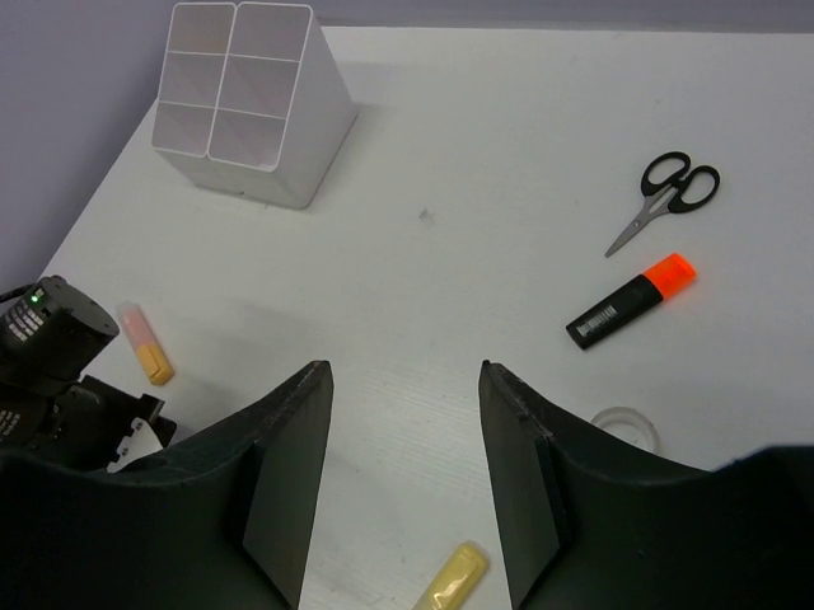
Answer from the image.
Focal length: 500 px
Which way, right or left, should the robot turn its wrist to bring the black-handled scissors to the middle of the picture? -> right
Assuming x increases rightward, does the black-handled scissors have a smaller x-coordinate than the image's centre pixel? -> no
